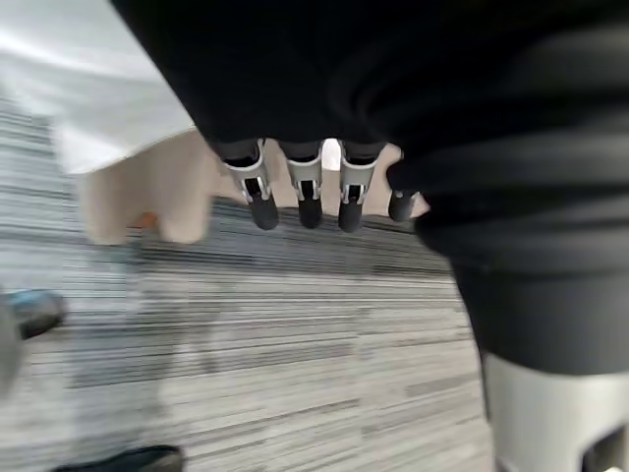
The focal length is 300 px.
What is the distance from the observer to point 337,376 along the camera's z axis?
73.4 centimetres

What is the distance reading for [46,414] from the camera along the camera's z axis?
455 mm

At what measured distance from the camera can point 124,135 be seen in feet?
0.57

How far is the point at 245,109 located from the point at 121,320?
56.2 cm

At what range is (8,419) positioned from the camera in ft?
1.41

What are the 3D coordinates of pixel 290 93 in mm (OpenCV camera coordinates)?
(-8, -37, 73)

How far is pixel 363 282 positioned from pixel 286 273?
217mm

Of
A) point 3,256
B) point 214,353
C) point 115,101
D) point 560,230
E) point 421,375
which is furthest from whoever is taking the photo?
point 421,375

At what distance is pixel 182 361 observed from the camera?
554 millimetres

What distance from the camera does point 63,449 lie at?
1.512ft

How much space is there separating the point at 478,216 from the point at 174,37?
73mm

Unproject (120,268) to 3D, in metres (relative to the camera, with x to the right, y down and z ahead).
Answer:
(-0.346, 0.041, 0.510)

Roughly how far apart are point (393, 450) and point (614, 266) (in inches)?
37.44

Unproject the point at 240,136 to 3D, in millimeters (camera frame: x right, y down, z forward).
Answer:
(-26, -34, 94)

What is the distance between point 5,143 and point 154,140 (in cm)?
45.9

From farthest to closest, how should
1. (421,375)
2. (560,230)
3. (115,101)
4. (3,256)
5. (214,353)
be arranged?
(421,375)
(214,353)
(3,256)
(115,101)
(560,230)

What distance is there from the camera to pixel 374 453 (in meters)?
0.78

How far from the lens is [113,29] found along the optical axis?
12.9cm

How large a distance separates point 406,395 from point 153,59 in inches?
37.00

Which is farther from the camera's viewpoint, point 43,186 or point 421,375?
point 421,375

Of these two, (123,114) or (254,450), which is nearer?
(123,114)

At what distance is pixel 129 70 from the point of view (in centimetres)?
14.2

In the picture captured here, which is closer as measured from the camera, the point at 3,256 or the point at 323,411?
the point at 3,256
